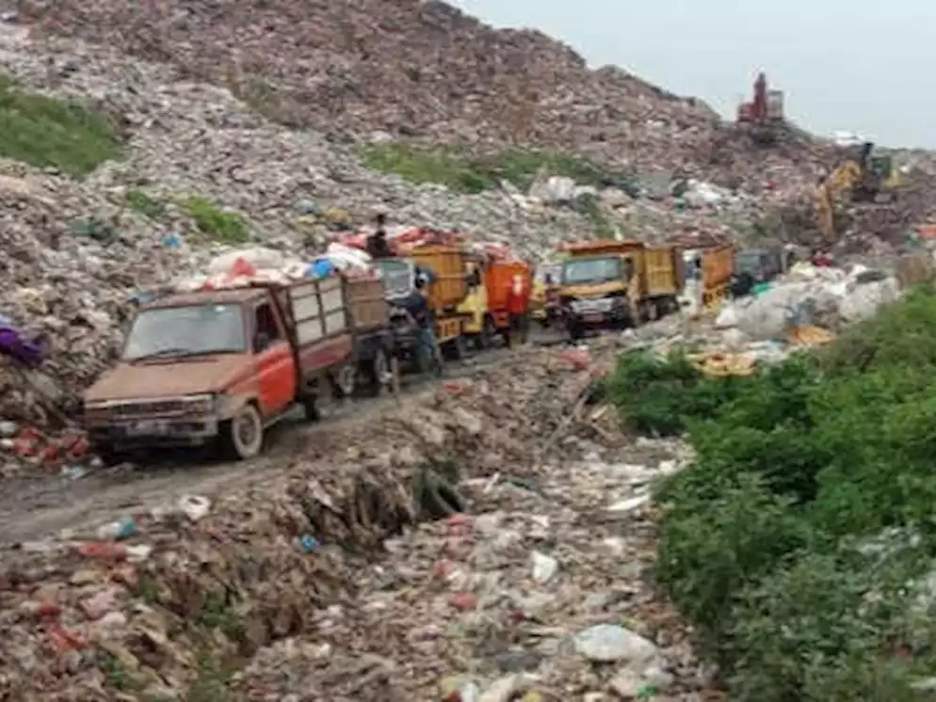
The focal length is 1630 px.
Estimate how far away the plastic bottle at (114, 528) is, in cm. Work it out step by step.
Edge pixels: (98, 537), (137, 523)
Real span ≈ 29.5 cm
Span in pixels = √((137 − 98)² + (537 − 523)²) = 41 px
Distance = focal length × real span ÷ span in pixels = 1630 × 29.5 ÷ 41 = 1172.8 cm
